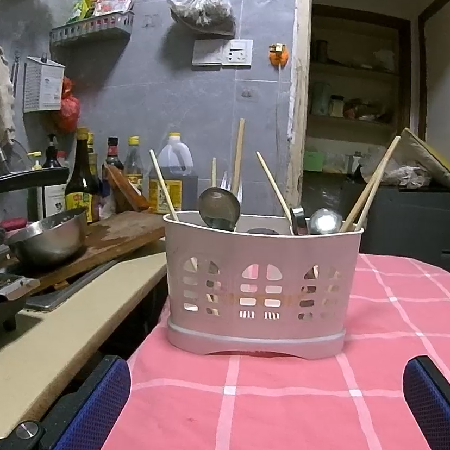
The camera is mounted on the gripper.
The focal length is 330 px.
Query: Is the width of the white utensil basket at <244, 292> smaller than 10 centimetres? (Y/N)
Result: N
Query: Reply with right or left: which side of the doorway is the white utensil basket at <244, 292> on in the image?
Result: Left
Query: If the robot picked up the doorway and set it down at the white utensil basket at <244, 292>, would the object move farther from the camera or closer to the camera?
Result: Closer
Query: Which way, up or down in the image, would the doorway have to slide to end up at the white utensil basket at <244, 292>?
Result: Down
